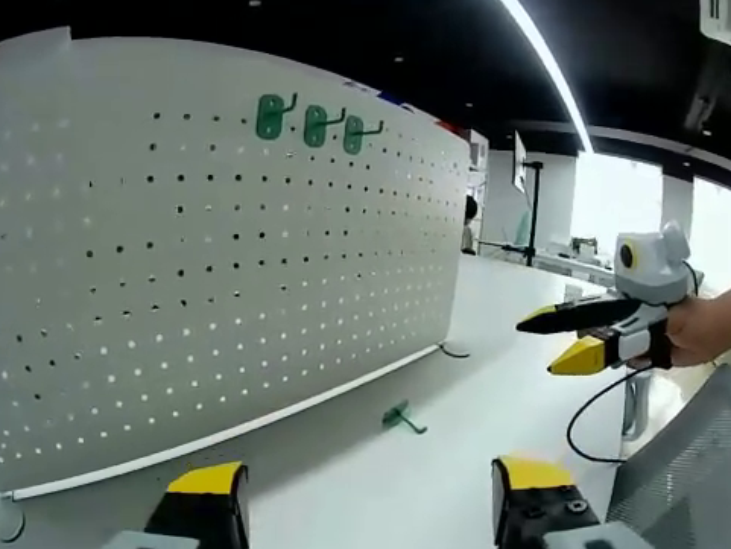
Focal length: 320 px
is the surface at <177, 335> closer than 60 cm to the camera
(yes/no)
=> yes
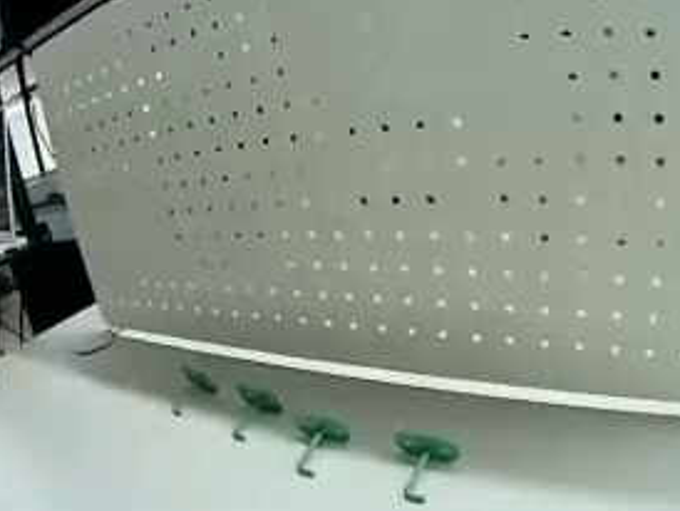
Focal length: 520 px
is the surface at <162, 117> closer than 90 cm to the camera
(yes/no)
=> yes
